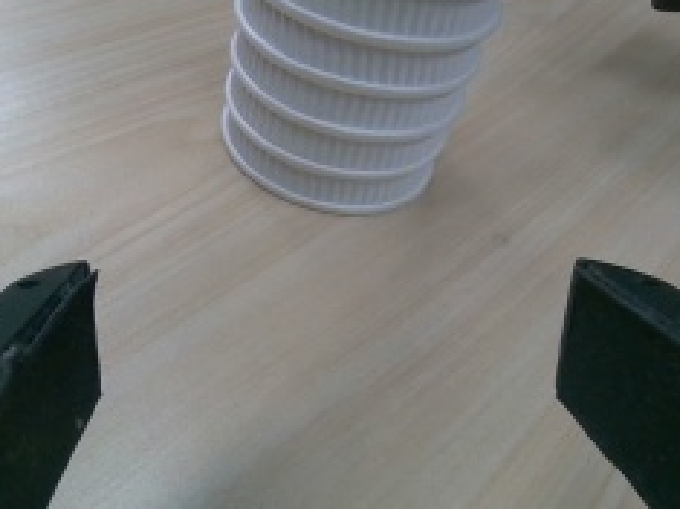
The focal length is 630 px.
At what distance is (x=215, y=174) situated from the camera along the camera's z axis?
0.209 metres

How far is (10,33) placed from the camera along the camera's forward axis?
23.7 centimetres

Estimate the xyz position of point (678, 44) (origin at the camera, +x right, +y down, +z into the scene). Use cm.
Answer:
(18.9, -11.9, 37.7)

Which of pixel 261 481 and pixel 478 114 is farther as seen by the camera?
pixel 478 114

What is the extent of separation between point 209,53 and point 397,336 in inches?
5.97

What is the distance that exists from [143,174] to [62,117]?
41mm

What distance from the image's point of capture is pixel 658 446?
0.082 meters

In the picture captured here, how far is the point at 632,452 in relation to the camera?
87 millimetres

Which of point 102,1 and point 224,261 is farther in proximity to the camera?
point 102,1

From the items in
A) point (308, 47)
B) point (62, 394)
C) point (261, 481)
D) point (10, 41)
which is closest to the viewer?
point (62, 394)

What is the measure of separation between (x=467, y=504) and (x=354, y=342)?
0.162 feet

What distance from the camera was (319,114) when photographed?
18.3 cm

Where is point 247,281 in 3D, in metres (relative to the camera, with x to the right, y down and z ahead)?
(-0.027, 0.008, 0.181)

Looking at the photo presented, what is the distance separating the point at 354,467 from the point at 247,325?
0.047m

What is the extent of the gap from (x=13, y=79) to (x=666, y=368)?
22.4 cm

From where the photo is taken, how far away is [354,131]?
0.608 ft

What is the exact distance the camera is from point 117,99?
22.4cm

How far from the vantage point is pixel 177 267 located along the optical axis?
17.8 centimetres

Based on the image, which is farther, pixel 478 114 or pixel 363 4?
pixel 478 114

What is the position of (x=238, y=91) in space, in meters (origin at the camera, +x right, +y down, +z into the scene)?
(-0.033, -0.053, 0.201)

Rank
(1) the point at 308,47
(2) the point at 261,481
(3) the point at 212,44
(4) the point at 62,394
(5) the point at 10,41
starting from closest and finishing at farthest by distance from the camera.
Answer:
(4) the point at 62,394 → (2) the point at 261,481 → (1) the point at 308,47 → (5) the point at 10,41 → (3) the point at 212,44

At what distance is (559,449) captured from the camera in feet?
0.550

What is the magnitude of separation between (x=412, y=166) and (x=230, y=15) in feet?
0.444
